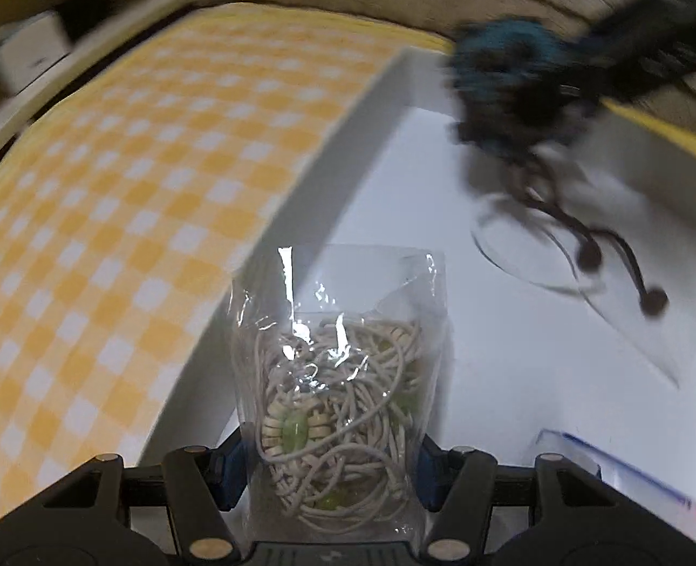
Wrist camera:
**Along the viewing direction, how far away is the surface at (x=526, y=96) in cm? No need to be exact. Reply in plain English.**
The distance from the camera to the surface at (x=526, y=96) is 16 centimeters.

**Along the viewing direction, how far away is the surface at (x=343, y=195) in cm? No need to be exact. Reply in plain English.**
The surface at (x=343, y=195) lies at roughly 22 centimeters from the camera.

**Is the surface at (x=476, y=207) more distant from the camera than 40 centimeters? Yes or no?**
No

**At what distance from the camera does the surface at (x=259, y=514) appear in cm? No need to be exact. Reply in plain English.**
The depth of the surface at (x=259, y=514) is 11 centimeters.

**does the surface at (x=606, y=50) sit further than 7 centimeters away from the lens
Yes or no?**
Yes

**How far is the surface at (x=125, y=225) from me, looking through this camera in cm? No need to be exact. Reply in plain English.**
Relative to the camera, the surface at (x=125, y=225) sits at a depth of 23 centimeters.

